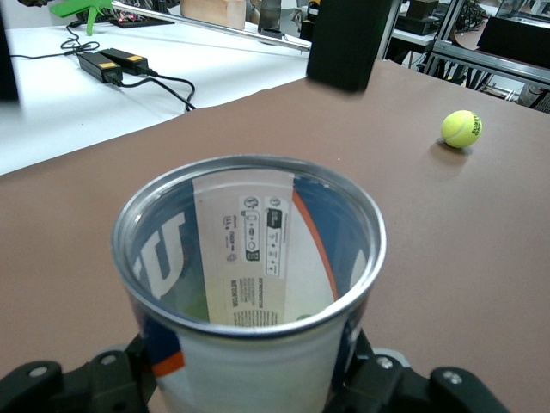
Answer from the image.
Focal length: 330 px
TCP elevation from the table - 11.9 centimeters
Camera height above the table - 27.2 centimeters
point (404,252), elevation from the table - 0.0 centimeters
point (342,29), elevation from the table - 23.4 centimeters
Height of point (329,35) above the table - 22.9 centimeters
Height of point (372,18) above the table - 24.2 centimeters
